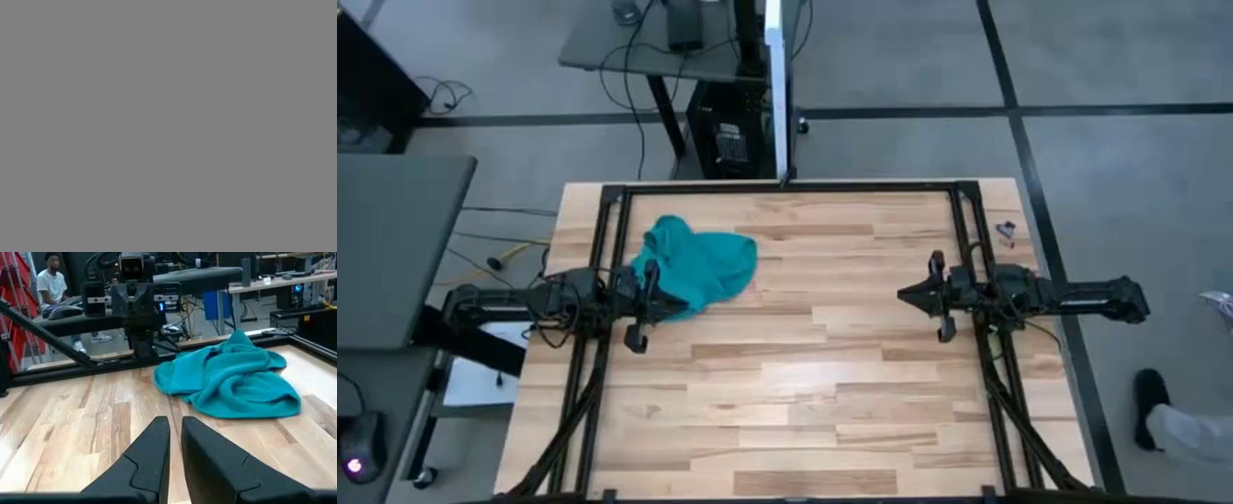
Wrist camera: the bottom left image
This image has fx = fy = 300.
If the hand keeps moving straight where it points, how far until the fingertips are level with the towel seen at 231,379?
Roughly 389mm.
Need to know: does aligning with the towel seen at 231,379 require a leftward move of the jaws?
no
